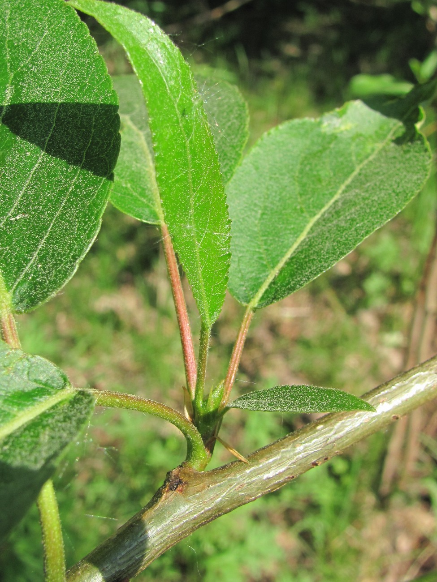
Operator: Tell me whether the small green leaflet seen at column 301, row 400 is closer to the camera than the hairy stem seen at column 180, row 311.
a. No
b. Yes
Robot: b
Operator: Hey, which is nearer the camera, the leaf midrib seen at column 318, row 217 or the point at column 55, row 421?
a. the leaf midrib seen at column 318, row 217
b. the point at column 55, row 421
Robot: b
Operator: In this photo, does the point at column 50, row 214 lie less than 300 millimetres from the point the shot was taken from?
a. No
b. Yes
Robot: b
Operator: Camera distance of the point at column 185, row 495?
a. 23 millimetres
b. 40 millimetres
c. 72 millimetres
d. 128 millimetres
Robot: d
